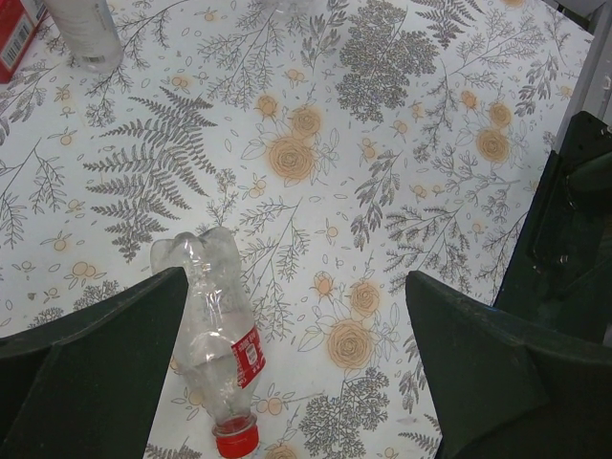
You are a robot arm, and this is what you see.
If paper is unrolled rightward across the image from beyond both, which of the bottle at 83,21 or the cap at 239,445 vanishes under it second?
the cap
To tow the bottle at 83,21 closer to the centre of the photo, which side of it should the rope be tied to, left or right?
right
